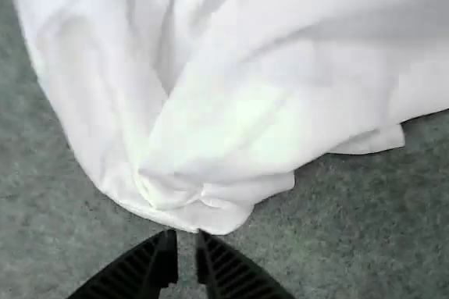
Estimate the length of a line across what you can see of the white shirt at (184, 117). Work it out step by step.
Physical span ≈ 19.1 cm
Edges: (58, 117), (415, 117)
Apparent span = 415 − 58 = 357 px
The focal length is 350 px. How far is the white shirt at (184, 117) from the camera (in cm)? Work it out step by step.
Depth = focal length × physical span / apparent span = 350 × 19.1 / 357 = 18.7 cm
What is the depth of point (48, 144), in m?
0.208
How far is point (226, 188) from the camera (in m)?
0.196
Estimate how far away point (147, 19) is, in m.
0.174
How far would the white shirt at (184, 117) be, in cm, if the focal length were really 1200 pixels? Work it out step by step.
Depth = focal length × physical span / apparent span = 1200 × 19.1 / 357 = 64.2 cm
